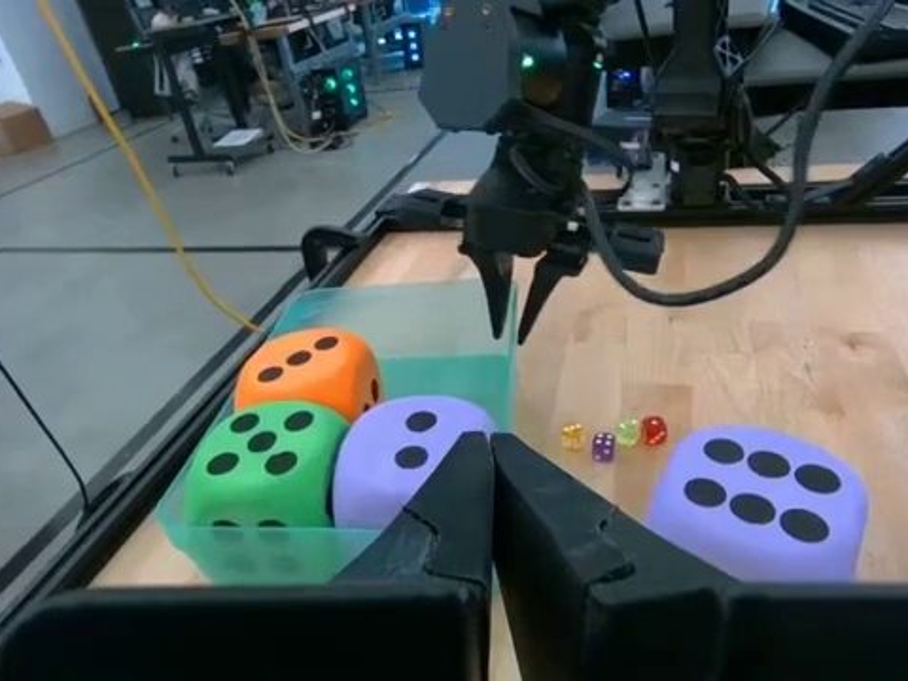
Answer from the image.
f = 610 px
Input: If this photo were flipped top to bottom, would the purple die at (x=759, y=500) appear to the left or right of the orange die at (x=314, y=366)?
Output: right
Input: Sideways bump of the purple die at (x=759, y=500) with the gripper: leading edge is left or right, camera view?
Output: right
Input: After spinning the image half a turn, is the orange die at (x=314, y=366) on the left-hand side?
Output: no
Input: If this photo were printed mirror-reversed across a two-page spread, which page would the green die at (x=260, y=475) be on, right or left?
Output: right
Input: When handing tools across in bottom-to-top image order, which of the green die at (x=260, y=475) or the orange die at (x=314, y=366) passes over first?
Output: the green die
